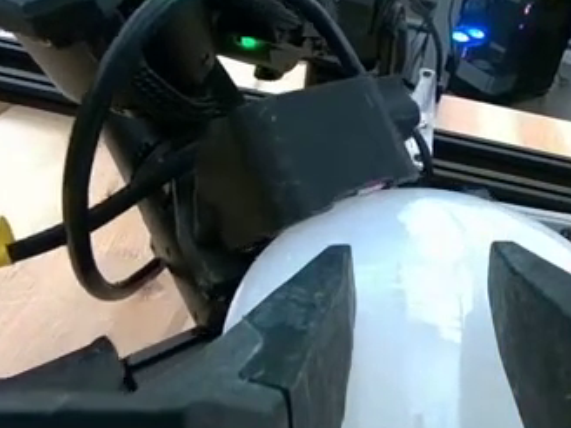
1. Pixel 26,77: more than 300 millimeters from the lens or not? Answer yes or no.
yes
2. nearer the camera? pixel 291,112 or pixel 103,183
pixel 291,112
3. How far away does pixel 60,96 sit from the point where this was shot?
around 447 millimeters
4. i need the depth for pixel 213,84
around 194 millimeters
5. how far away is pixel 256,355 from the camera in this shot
around 67 millimeters
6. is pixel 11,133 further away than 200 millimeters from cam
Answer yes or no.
yes
